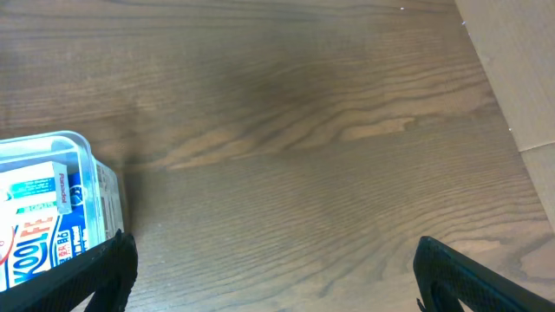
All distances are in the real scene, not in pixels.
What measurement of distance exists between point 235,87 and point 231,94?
0.013m

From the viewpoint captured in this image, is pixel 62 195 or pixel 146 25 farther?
pixel 146 25

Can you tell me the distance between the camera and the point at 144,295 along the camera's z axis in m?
0.300

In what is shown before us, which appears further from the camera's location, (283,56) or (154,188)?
(283,56)

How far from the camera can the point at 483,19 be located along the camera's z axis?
44.8cm

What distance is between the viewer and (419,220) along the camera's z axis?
1.217 feet

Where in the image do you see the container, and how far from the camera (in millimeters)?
(82, 143), 242 millimeters

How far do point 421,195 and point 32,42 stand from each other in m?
0.542

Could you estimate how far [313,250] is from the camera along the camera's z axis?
340mm

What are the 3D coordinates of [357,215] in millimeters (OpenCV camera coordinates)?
(106, 78, 360)

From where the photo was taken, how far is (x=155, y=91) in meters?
0.360

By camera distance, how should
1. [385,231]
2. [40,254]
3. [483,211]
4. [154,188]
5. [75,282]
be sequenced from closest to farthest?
[75,282], [40,254], [154,188], [385,231], [483,211]

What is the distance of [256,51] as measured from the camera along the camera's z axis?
0.397 metres

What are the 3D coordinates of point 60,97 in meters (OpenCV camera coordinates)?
(-0.261, -0.070, 0.338)

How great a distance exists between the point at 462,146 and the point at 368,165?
156 millimetres

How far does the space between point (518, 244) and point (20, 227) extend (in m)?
0.592

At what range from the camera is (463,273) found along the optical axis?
7.2 centimetres

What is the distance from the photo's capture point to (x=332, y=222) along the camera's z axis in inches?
13.86
